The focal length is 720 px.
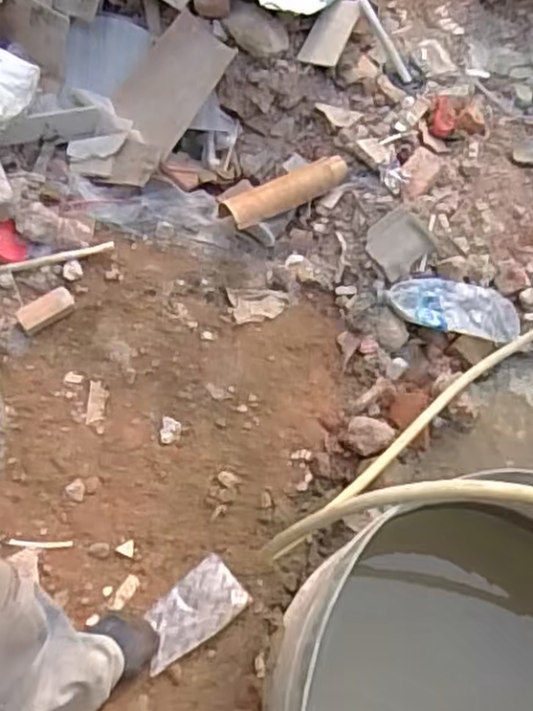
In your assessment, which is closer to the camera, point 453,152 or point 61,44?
point 61,44

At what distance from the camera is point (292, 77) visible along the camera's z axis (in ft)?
5.14

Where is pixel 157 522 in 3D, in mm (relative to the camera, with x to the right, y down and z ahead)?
(-196, 291, 1351)

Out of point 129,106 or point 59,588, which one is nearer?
point 59,588

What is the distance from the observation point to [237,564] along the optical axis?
1324 millimetres

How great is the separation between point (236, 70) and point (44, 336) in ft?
2.34

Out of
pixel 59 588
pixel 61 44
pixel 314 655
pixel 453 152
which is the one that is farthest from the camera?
pixel 453 152

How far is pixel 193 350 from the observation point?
147.9 cm

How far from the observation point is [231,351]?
1.48m

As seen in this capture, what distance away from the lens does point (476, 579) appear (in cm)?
135.2

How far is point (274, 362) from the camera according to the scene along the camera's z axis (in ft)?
4.83

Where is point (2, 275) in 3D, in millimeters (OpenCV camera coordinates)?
(-538, -171, 1467)

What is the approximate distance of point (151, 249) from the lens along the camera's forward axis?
1.54m

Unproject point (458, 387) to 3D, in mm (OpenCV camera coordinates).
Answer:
(365, 52, 1382)

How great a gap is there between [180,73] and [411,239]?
631 mm

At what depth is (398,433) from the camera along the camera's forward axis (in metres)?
1.36

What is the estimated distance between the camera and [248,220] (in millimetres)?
1543

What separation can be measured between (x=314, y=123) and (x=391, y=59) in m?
0.29

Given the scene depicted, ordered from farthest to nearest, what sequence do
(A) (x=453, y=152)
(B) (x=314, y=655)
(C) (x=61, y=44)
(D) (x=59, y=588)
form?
(A) (x=453, y=152), (C) (x=61, y=44), (D) (x=59, y=588), (B) (x=314, y=655)

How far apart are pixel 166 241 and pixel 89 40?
49.1 cm

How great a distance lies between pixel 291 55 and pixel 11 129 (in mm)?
633

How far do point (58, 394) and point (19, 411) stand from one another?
0.08 meters

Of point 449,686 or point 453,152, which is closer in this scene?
point 449,686
